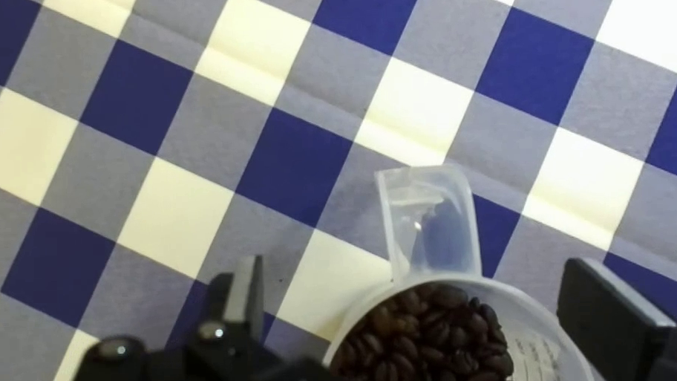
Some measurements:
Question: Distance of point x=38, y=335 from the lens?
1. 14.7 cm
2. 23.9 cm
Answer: 2.

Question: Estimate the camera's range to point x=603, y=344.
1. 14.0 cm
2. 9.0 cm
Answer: 1.

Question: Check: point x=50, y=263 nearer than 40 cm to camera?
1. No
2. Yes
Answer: 2.

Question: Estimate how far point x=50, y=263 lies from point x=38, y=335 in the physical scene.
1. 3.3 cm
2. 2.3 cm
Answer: 1.

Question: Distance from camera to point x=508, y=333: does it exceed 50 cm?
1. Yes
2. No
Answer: 2.

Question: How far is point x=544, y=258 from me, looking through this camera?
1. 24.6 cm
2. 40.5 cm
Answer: 1.

